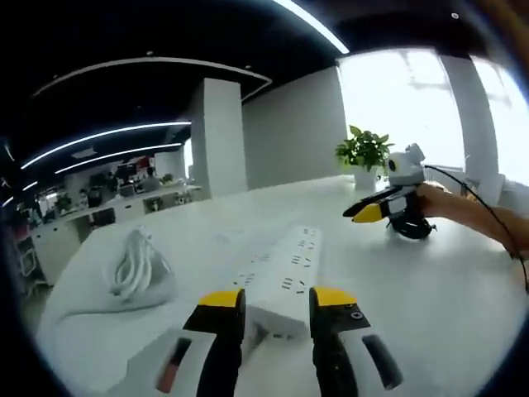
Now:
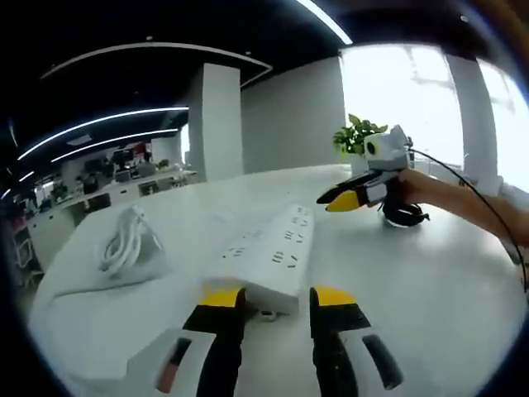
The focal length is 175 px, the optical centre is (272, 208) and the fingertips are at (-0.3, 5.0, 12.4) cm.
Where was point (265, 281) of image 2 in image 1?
[275, 305]
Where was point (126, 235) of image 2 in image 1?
[136, 259]
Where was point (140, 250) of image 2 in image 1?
[151, 275]
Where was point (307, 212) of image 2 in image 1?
[314, 231]
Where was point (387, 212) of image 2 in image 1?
[396, 225]
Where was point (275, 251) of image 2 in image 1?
[284, 275]
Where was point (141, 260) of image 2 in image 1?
[152, 283]
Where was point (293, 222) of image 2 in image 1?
[301, 244]
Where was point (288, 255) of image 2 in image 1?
[297, 281]
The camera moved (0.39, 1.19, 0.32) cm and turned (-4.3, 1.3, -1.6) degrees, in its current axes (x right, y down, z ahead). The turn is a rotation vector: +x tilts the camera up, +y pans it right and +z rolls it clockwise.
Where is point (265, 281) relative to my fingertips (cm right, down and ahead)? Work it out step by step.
In image 1: (275, 305)
Lens distortion: too large to triangulate
Estimated depth: about 12.2 cm
Right of the camera: about -0.5 cm
Down from the camera: about 5.4 cm
From the fingertips = (right, down, depth) - fingertips = (-0.5, 5.4, 12.2) - (-0.3, 5.0, 12.4) = (-0.2, 0.4, -0.2) cm
Between the fingers? yes
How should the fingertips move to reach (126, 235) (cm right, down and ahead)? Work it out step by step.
In image 1: (136, 259)
Lens distortion: too large to triangulate
Estimated depth: about 17.8 cm
Right of the camera: about -20.3 cm
Down from the camera: about 3.7 cm
From the fingertips = (right, down, depth) - fingertips = (-20.3, 3.7, 17.8) - (-0.3, 5.0, 12.4) = (-20.0, -1.3, 5.4) cm
Between the fingers? no
